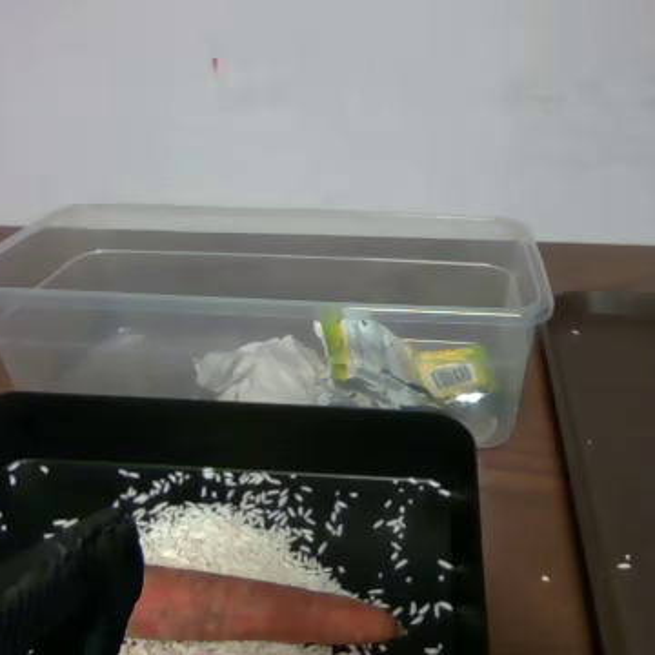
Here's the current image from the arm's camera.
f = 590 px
> would 5 cm of forward travel leave the gripper short of the carrot
Yes
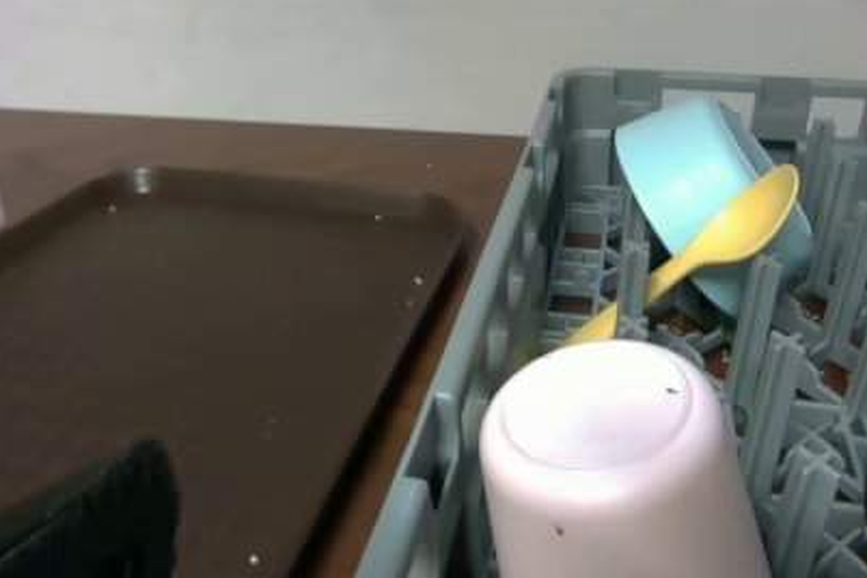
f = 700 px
> would 10 cm of forward travel leave the gripper short of the blue cup
Yes
